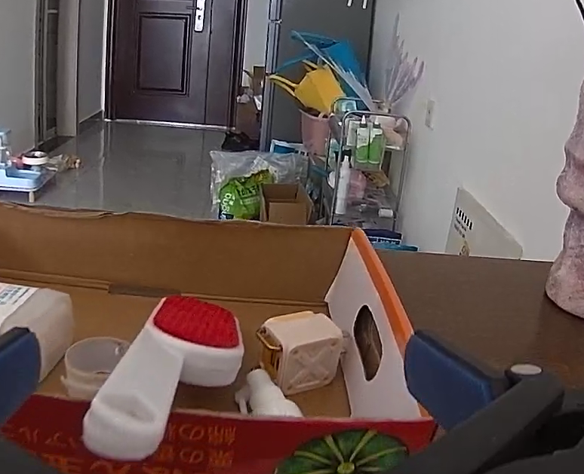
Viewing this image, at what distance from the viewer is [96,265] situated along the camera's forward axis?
1.408 feet

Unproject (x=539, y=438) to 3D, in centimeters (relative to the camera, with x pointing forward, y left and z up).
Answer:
(8.2, -4.1, -3.3)

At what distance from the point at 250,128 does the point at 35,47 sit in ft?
5.43

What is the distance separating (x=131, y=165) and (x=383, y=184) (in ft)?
6.63

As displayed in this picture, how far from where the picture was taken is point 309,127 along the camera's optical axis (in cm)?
265.5

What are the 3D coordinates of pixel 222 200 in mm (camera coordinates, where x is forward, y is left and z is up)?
(2546, 314, 164)

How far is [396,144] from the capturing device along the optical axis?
1941mm

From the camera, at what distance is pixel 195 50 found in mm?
4456

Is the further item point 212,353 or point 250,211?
point 250,211

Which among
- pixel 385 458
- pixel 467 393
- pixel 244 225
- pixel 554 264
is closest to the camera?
pixel 467 393

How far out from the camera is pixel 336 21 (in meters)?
2.82

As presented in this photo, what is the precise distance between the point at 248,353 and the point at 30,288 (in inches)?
5.99

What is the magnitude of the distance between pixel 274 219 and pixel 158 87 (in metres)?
2.82

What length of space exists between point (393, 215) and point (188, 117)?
9.948 feet

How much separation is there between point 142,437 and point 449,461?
122mm

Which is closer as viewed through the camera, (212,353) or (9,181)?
(212,353)

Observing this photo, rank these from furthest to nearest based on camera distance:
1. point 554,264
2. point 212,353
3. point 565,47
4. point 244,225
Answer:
point 565,47, point 554,264, point 244,225, point 212,353

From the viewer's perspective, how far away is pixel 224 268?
0.44 m

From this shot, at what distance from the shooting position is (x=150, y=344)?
25.8cm

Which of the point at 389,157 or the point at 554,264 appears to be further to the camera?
the point at 389,157

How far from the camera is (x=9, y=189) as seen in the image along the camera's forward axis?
266.2 cm

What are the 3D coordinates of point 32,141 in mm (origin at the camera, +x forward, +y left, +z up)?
(3283, 1647, 604)

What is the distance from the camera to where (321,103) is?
8.226ft
